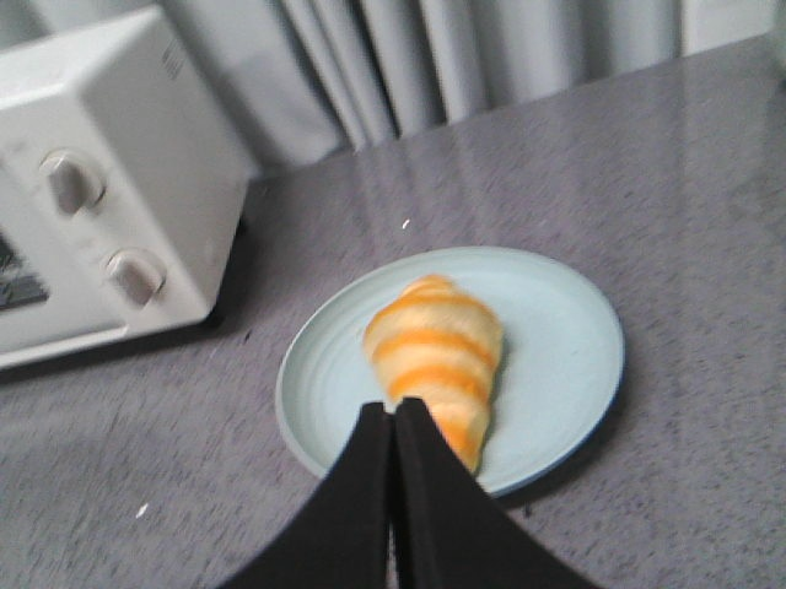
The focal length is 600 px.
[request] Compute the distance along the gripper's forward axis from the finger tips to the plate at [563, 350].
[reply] I'd say 22.0 centimetres.
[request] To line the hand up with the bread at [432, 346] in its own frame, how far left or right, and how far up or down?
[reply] To line the gripper up with the bread at [432, 346] in its own frame, it should move 2.1 centimetres right and 7.8 centimetres down.
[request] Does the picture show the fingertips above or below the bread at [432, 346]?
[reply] The fingertips appear below the bread at [432, 346] in the picture.
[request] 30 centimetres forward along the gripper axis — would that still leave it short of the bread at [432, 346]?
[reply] no
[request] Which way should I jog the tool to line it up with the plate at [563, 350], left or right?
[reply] Right, judging by the image.
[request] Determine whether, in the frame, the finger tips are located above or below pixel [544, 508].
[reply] The finger tips appear above pixel [544, 508] in the frame.
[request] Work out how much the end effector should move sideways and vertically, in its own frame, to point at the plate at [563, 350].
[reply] Move the gripper 10.1 centimetres right and 9.3 centimetres down.
